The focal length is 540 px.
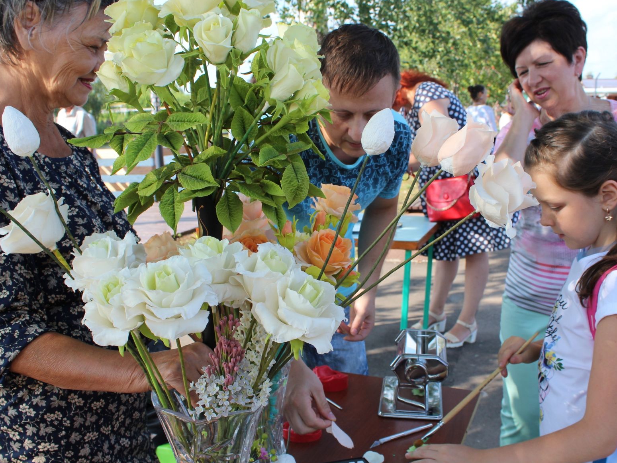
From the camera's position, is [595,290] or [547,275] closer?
[595,290]

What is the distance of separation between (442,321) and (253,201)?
3.49 metres

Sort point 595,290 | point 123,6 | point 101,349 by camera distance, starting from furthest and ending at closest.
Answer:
point 595,290
point 101,349
point 123,6

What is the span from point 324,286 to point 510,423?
1.66m

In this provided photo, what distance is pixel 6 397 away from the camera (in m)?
1.15

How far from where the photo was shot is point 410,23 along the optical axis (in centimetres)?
805

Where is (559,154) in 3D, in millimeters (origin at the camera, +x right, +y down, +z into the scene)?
(726, -221, 1528)

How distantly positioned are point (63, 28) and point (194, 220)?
6177 millimetres

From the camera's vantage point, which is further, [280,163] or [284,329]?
[280,163]

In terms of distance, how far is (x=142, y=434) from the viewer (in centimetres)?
139

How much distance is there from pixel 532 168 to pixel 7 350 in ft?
4.69

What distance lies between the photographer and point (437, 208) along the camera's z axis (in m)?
3.52

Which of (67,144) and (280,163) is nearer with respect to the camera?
(280,163)

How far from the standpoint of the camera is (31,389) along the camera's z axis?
1.17 metres

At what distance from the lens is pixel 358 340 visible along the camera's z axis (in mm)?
1839

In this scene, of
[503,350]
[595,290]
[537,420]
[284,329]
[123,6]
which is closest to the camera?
[284,329]

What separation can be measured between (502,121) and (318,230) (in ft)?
27.9

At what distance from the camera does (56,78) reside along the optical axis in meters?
1.27

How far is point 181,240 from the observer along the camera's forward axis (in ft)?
3.85

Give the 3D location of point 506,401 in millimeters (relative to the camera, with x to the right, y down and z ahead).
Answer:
(764, 657, 2043)

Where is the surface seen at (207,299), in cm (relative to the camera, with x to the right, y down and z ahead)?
(-12, 8, 65)

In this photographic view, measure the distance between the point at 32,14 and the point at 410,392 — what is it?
1.30 m

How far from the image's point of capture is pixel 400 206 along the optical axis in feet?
19.7
